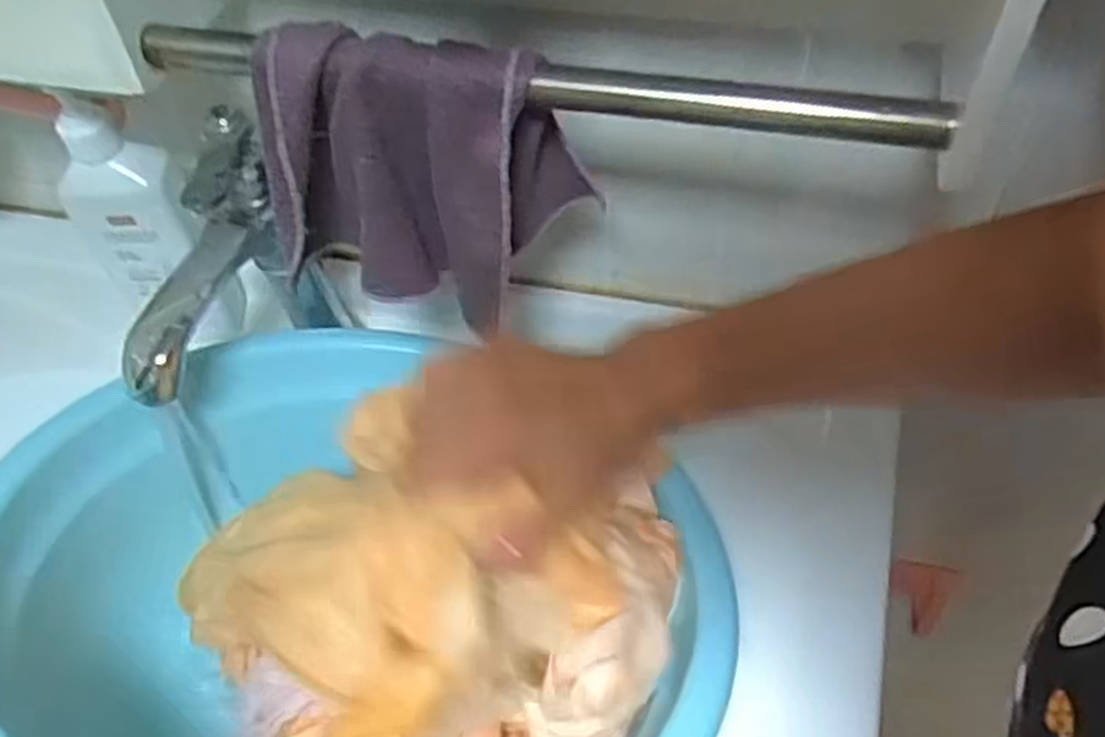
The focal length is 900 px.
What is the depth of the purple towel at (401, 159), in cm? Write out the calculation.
Edges: (268, 190), (594, 192)
True span ≈ 17.2 cm
Apparent span = sqrt((594 - 268)^2 + (192 - 190)^2) = 326 px
Depth = focal length * true span / apparent span = 900 * 17.2 / 326 = 47.5 cm
